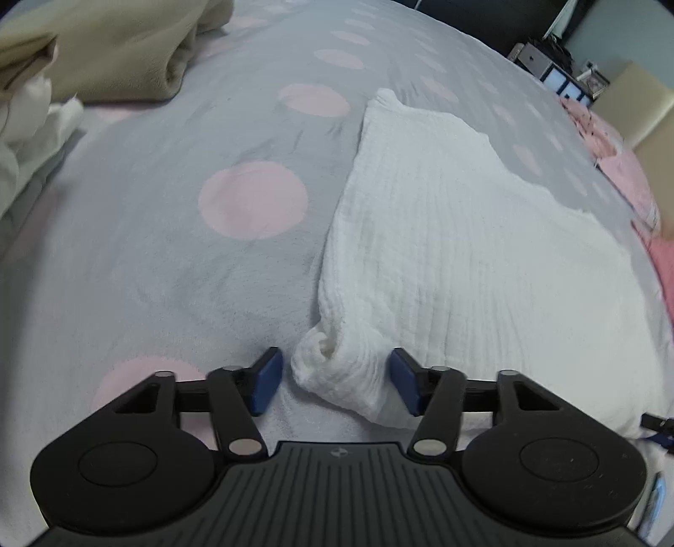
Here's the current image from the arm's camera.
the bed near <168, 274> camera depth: 6 in
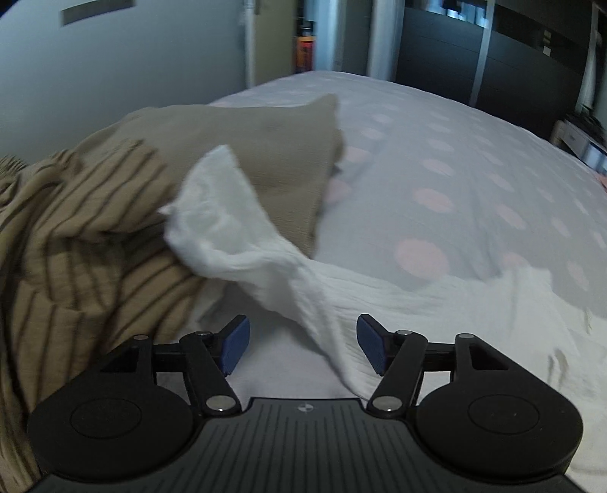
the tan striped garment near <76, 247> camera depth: 3 in
